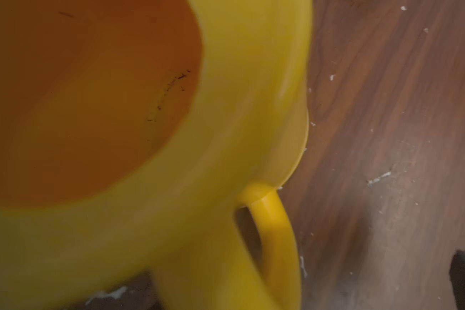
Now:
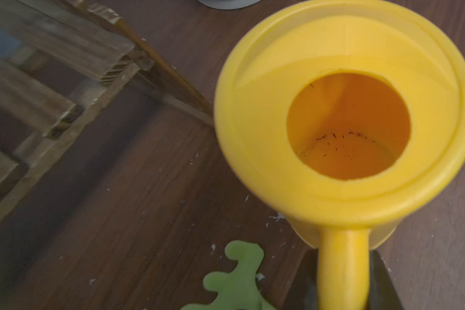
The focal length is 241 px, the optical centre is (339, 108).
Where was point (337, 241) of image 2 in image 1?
moved
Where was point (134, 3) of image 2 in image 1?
out of view
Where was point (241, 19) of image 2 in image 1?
out of view
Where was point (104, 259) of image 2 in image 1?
out of view
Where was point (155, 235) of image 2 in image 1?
out of view
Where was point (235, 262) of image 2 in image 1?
out of view
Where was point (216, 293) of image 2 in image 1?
out of view
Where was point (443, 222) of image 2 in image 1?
[405, 292]
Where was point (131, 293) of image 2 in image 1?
out of view
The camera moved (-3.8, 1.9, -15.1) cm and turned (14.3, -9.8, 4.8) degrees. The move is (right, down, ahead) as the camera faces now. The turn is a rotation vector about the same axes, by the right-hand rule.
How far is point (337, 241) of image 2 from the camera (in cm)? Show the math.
Same point in image 1: it moved, so can't triangulate
Depth ≈ 7.2 cm
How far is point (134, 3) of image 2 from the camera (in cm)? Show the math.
Same point in image 1: out of view, so can't triangulate
Depth ≈ 42.5 cm
